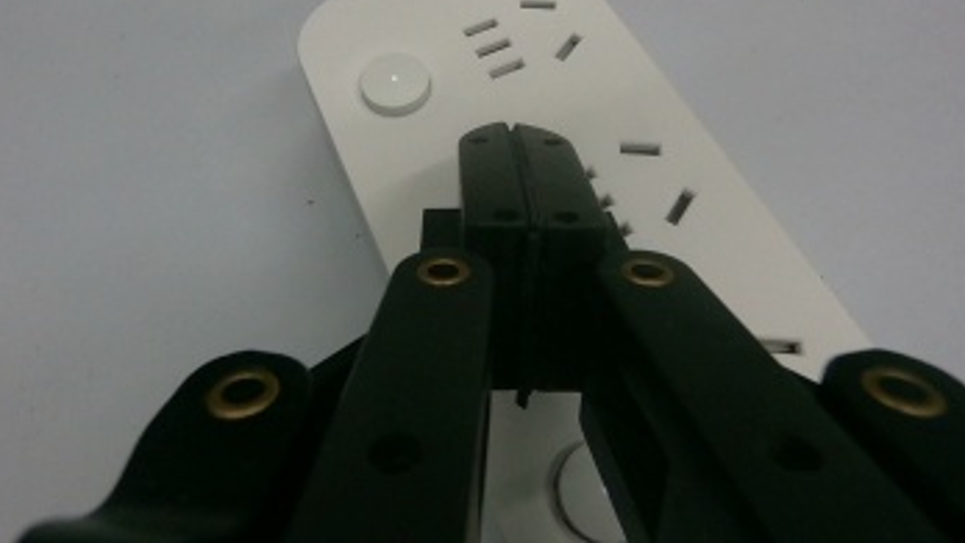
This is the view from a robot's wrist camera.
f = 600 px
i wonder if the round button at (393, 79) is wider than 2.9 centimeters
nope

